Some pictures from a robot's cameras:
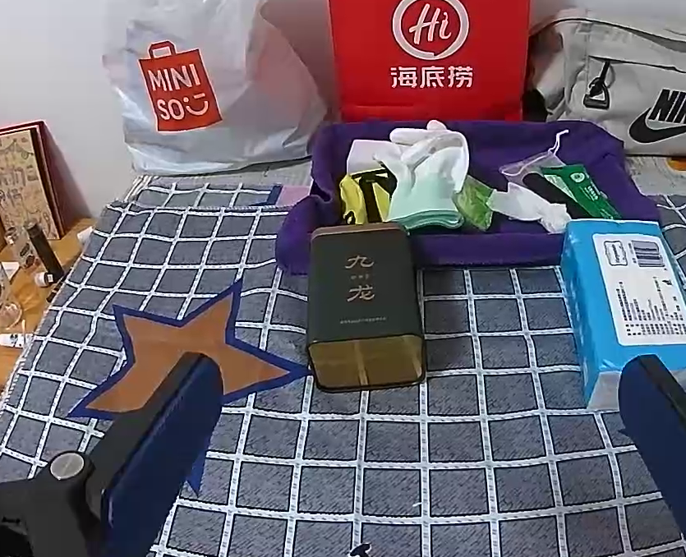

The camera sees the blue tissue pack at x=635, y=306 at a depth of 32.3 centimeters.
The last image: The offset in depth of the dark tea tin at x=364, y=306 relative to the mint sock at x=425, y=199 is -8.6 centimeters.
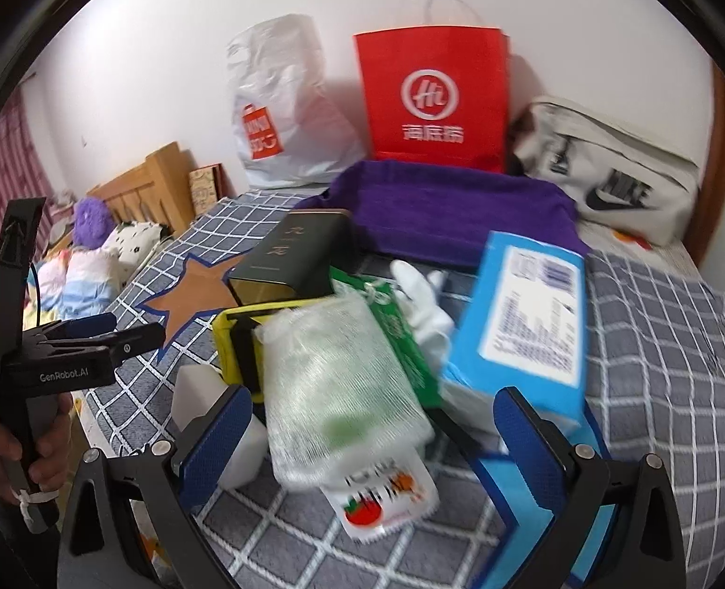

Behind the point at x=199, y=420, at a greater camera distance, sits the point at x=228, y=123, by 57.9 centimeters.
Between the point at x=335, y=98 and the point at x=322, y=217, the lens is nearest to the point at x=322, y=217.
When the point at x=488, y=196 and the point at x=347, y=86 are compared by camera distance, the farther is the point at x=347, y=86.
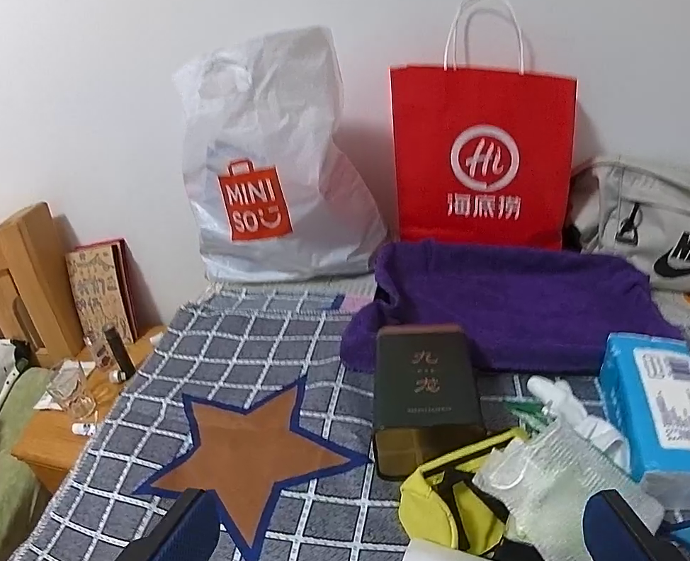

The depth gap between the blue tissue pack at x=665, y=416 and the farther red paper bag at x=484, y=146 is 25.6 centimeters.
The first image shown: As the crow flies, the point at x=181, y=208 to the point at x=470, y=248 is 32.5 centimeters.
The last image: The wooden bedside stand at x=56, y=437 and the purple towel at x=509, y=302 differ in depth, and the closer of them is the purple towel.
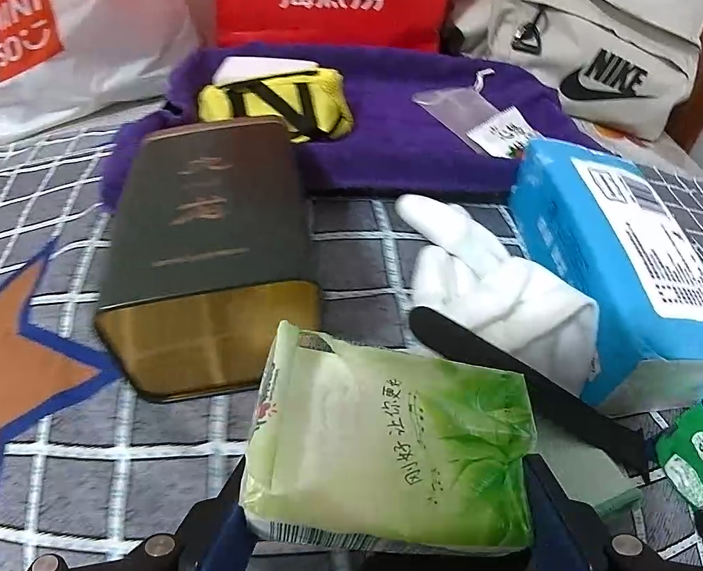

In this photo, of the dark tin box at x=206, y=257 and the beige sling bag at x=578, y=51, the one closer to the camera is the dark tin box.
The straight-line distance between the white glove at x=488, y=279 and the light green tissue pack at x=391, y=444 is 11.4 centimeters.
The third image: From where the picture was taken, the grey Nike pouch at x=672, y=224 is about 47.1 centimeters away.
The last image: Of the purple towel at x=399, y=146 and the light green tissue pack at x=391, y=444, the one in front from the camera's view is the light green tissue pack.
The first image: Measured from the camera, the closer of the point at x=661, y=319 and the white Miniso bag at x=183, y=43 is the point at x=661, y=319.
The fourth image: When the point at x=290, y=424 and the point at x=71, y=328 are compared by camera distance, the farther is the point at x=71, y=328.
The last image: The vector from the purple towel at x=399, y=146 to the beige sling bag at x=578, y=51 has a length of 30.6 centimeters.
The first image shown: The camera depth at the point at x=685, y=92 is 48.5 centimeters.
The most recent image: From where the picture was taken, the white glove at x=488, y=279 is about 18.4 centimeters away.
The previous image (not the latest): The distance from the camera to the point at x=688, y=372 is 28.9 centimeters.
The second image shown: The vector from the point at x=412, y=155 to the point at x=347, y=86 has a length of 23.2 centimeters.
